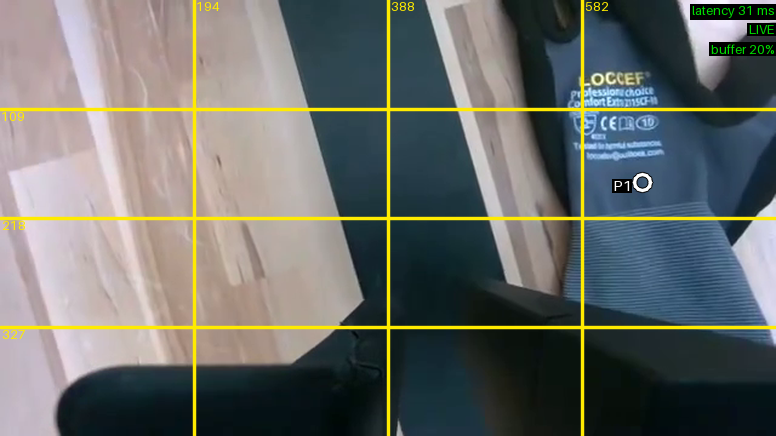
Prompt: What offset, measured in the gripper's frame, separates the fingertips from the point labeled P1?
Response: Right by 102 millimeters; up by 12 millimeters; forward by 73 millimeters

